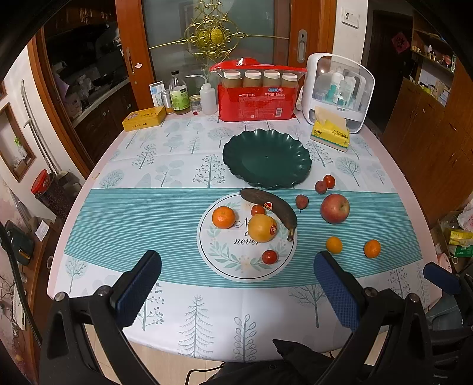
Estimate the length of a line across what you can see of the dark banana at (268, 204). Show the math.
True size ≈ 12.6 cm
Endpoints: (251, 188), (295, 228)
Size in the image = √((295 − 251)² + (228 − 188)²) = 59 px
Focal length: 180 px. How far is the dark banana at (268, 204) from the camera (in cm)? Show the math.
Distance = focal length × true size ÷ size in the image = 180 × 12.6 ÷ 59 = 38.4 cm
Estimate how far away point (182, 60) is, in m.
0.593
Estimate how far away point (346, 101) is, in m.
0.502
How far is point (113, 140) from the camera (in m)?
1.386
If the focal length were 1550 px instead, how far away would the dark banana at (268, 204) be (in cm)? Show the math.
Distance = focal length × true size ÷ size in the image = 1550 × 12.6 ÷ 59 = 331.0 cm
